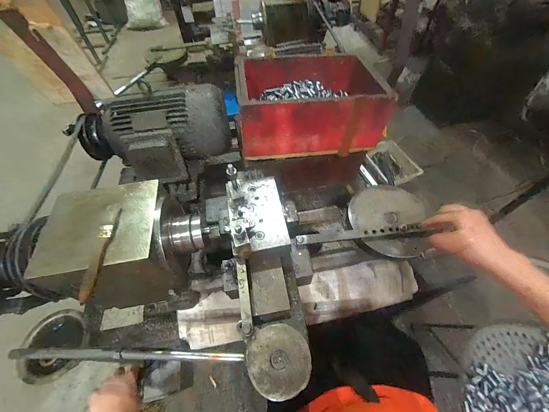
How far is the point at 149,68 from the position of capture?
1.054 meters

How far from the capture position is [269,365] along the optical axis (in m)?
0.376

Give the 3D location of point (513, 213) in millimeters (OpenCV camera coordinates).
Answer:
(1446, 43, 1451)

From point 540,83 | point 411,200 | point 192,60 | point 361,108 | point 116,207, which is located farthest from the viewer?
point 540,83

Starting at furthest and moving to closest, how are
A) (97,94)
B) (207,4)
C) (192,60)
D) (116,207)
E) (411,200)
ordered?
(207,4) → (192,60) → (97,94) → (411,200) → (116,207)

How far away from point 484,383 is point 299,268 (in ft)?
1.693

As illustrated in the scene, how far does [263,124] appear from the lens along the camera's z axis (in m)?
0.541

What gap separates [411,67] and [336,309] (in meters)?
2.458

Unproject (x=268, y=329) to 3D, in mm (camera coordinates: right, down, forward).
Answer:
(-9, 208, 407)

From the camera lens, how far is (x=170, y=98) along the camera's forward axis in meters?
0.612

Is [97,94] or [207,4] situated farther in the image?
[207,4]

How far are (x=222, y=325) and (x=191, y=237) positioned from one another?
0.854ft

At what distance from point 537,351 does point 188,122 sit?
1.043 m

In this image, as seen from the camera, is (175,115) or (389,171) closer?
(175,115)

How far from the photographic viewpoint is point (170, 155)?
59.3 centimetres

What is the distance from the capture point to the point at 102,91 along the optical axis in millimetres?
775

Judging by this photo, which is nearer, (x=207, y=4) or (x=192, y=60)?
(x=192, y=60)

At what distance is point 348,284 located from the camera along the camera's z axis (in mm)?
580

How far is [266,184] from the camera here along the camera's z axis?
1.809 feet

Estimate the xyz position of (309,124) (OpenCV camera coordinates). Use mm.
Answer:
(81, -189, 557)

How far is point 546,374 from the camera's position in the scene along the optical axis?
56.3 centimetres

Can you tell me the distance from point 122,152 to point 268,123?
39.0cm

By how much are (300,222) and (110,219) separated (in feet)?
1.281
